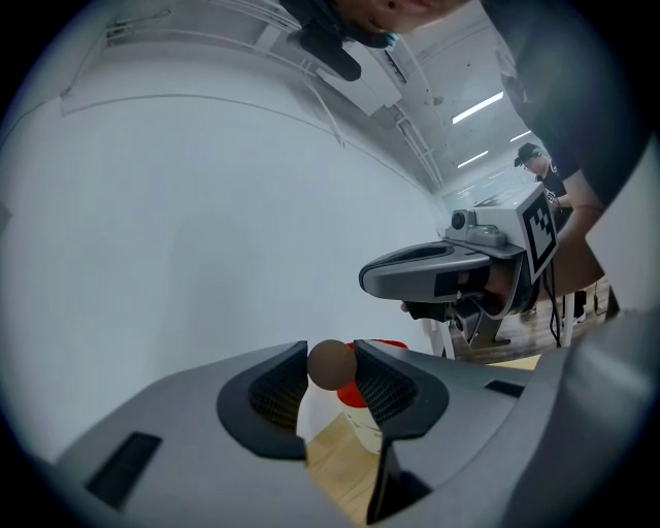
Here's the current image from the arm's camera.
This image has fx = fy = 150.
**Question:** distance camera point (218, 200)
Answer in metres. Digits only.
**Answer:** 0.372

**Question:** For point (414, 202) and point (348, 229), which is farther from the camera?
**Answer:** point (414, 202)

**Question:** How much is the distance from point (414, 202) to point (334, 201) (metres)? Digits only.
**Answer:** 1.766

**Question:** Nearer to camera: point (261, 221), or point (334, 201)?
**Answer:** point (261, 221)

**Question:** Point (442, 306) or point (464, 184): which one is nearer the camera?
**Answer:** point (442, 306)

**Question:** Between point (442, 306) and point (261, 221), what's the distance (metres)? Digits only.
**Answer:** 0.483

